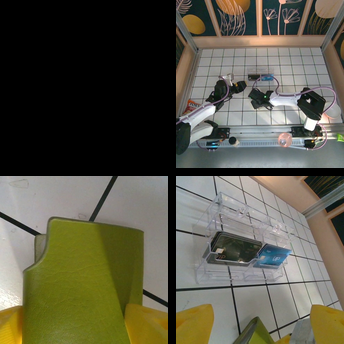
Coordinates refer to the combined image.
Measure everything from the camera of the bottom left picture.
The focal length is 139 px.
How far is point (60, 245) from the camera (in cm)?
8.8
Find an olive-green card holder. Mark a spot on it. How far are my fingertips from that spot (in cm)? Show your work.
Where the fingertips would meet: pixel (75, 312), depth ≈ 9.3 cm
Olive-green card holder: pixel (82, 288), depth ≈ 8.9 cm
Ahead = object depth − fingertip depth = 8.9 − 9.3 = -0.4 cm
Right of the fingertips ≈ 0.5 cm
Down from the fingertips ≈ -1.7 cm
Straight-line distance = √(ahead² + right² + down²) = √((-0.4)² + 0.5² + (-1.7)²) = 1.8 cm
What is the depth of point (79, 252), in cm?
8.9
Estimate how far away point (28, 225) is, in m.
0.111
